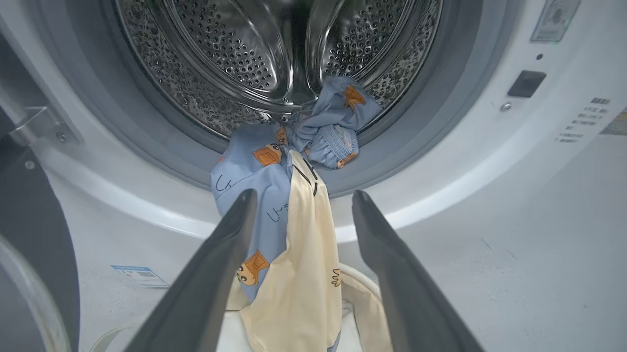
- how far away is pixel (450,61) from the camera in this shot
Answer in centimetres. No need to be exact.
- around 19 cm
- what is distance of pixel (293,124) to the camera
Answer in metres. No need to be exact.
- around 0.34 m
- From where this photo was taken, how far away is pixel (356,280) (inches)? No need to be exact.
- around 14 in
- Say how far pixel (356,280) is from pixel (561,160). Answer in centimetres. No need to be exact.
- around 28 cm
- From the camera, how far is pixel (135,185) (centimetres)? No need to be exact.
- around 26 cm
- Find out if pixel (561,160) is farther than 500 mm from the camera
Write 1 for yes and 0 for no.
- 0
